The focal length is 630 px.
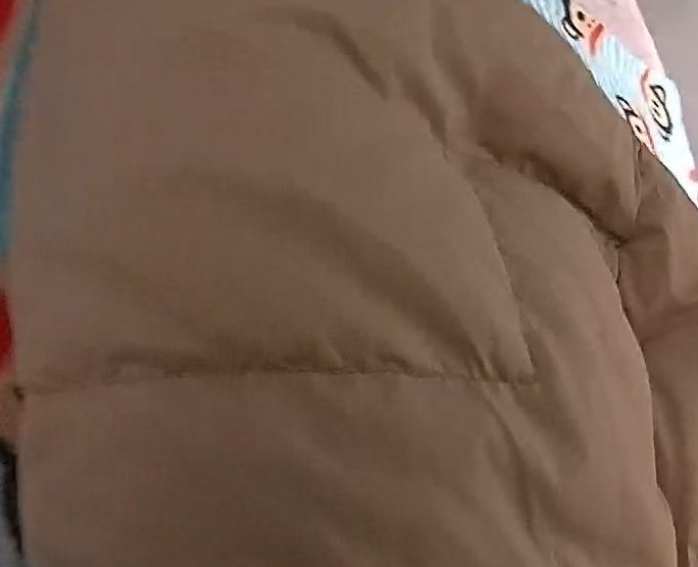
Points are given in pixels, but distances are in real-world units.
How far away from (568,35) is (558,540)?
515 mm

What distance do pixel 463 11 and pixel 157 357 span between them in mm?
102

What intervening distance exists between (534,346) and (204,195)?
0.068 m

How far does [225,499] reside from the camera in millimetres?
91

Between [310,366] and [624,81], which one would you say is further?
[624,81]

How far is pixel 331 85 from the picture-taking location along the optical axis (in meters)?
0.115

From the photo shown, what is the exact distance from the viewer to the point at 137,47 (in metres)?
0.113

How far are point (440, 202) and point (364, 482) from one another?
2.12 inches

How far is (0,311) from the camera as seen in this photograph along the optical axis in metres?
0.149

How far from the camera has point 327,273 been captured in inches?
4.05

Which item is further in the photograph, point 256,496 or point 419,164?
point 419,164

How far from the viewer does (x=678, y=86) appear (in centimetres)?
138.8

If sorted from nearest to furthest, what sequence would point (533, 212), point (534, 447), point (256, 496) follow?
point (256, 496), point (534, 447), point (533, 212)

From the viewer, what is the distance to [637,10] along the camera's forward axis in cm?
71.4

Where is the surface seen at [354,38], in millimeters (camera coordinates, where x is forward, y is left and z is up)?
(119, -2, 49)

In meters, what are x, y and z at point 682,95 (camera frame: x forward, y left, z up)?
(1.379, -0.827, 0.509)

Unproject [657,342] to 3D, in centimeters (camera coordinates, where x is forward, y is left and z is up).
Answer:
(17.7, -9.5, -1.4)

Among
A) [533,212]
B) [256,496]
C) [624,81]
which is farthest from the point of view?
[624,81]

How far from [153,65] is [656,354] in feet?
0.512

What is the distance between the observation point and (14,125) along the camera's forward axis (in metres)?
0.164

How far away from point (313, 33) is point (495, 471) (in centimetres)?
8.8

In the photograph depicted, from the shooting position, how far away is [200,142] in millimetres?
106
